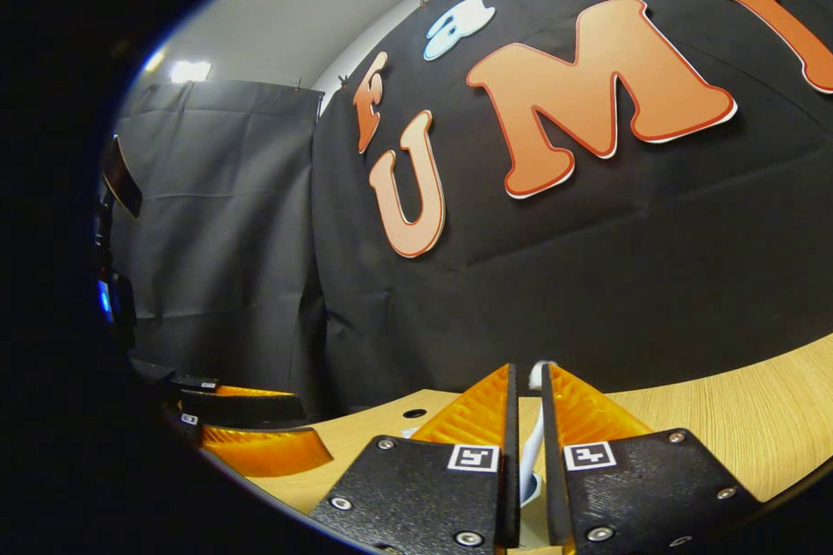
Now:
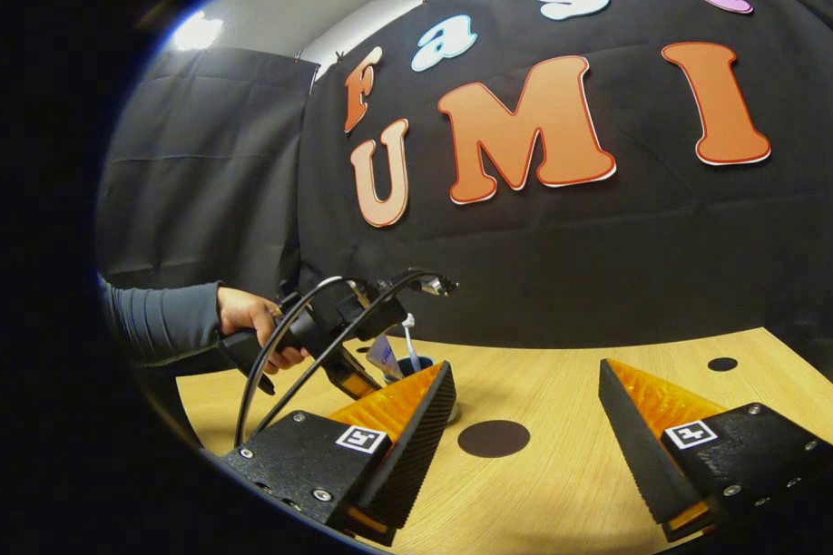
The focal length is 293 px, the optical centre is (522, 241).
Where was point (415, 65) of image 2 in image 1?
[428, 55]
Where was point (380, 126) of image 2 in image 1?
[398, 130]
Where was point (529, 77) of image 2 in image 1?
[578, 24]
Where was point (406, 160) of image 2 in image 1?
[435, 160]
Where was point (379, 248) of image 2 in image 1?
[419, 286]
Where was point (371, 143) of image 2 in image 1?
[390, 154]
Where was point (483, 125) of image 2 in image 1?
[534, 86]
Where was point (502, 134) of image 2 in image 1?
[564, 91]
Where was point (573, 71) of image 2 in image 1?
[631, 9]
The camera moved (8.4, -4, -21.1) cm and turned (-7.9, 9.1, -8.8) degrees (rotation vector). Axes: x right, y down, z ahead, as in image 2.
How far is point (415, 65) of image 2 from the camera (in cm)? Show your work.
Same point in image 1: (428, 55)
Lens distortion: too large to triangulate
Estimated depth ≈ 62.1 cm
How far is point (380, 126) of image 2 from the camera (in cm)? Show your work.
Same point in image 1: (398, 130)
Lens distortion: too large to triangulate
Estimated depth ≈ 69.7 cm
